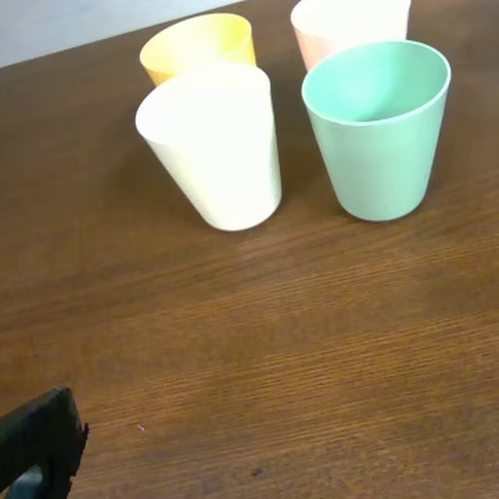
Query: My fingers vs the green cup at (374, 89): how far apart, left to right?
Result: 1.8 in right, approximately.
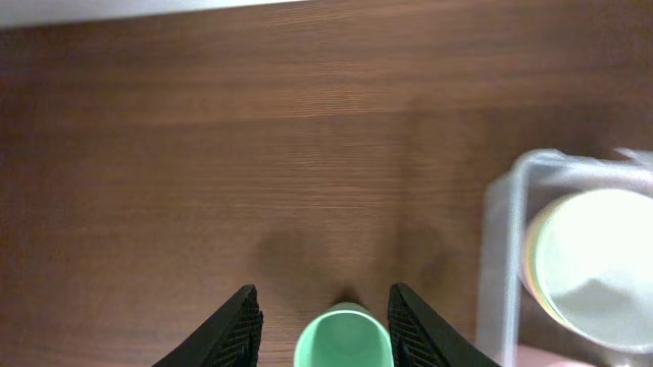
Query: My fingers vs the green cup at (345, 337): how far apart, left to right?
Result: 0.7 in right, approximately.
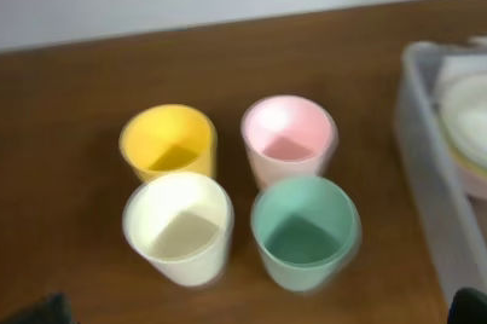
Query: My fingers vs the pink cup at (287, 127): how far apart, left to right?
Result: 0.8 in right, approximately.
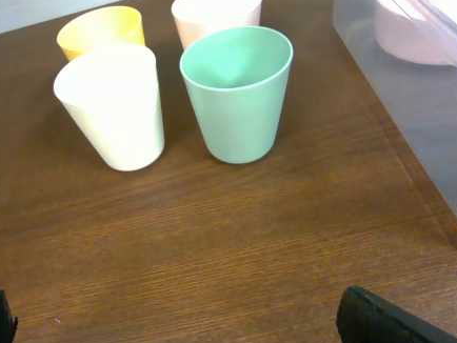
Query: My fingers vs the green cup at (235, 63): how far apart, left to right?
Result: 1.8 in right, approximately.
